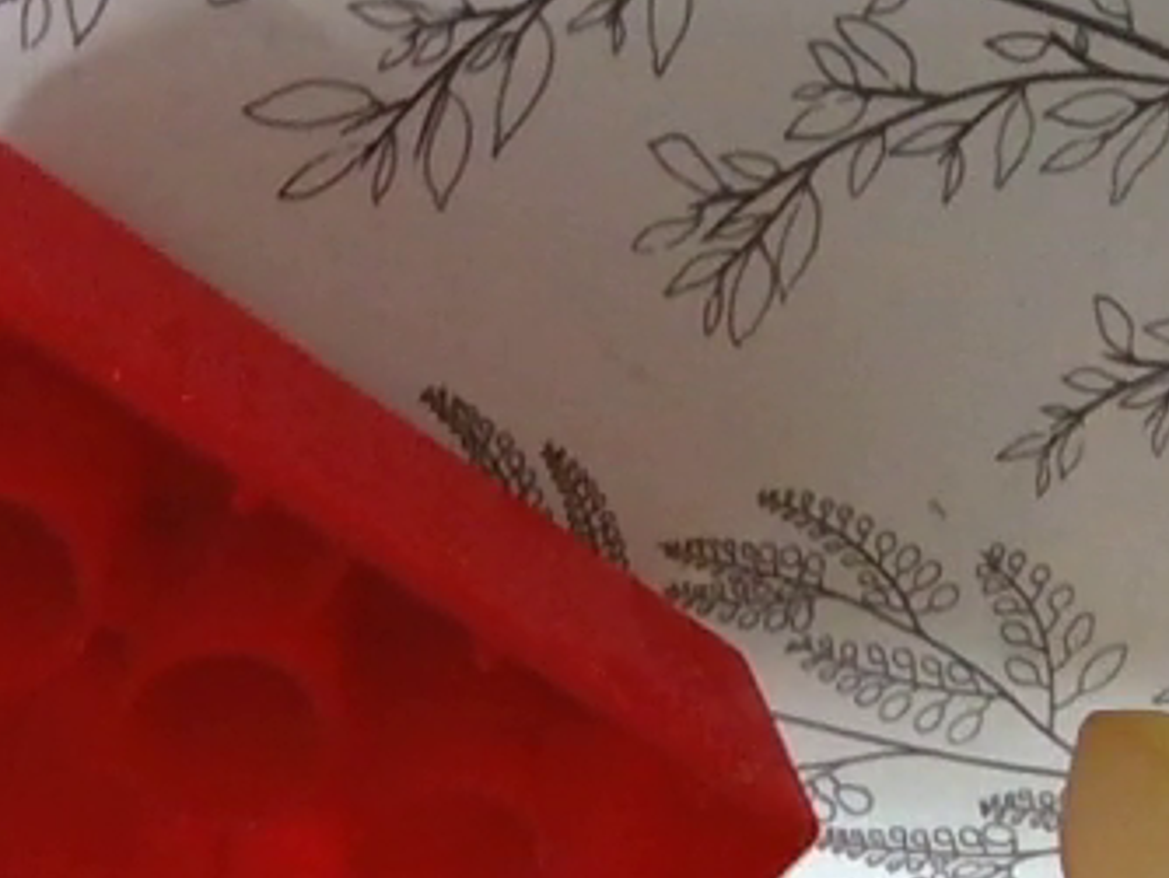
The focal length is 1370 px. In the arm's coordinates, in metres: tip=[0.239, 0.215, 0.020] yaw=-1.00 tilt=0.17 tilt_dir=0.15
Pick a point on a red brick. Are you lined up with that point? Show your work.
Red brick: at (176, 725)
Going straight down, the gripper lands at: (517, 788)
Error right in the image ≈ -0.020 m
Error up in the image ≈ 0.013 m
Image right, in the arm's axes = (cos(yaw), sin(yaw)) = (cos(-1.00), sin(-1.00)) = (0.540, -0.841)
Image up, in the arm's axes = (-sin(yaw), cos(yaw)) = (0.841, 0.540)
Move = error right × image right + error up × image up = -0.020 × (0.540, -0.841) + 0.013 × (0.841, 0.540) = (0.000, 0.024) m
Goal = tip + move = (0.239, 0.215) + (0.000, 0.024) = (0.239, 0.239) m
Distance to move = √(0.000² + 0.024²) = 0.024 m
Lined up (within 0.02 m)? 0.024 ≥ 0.02, so no
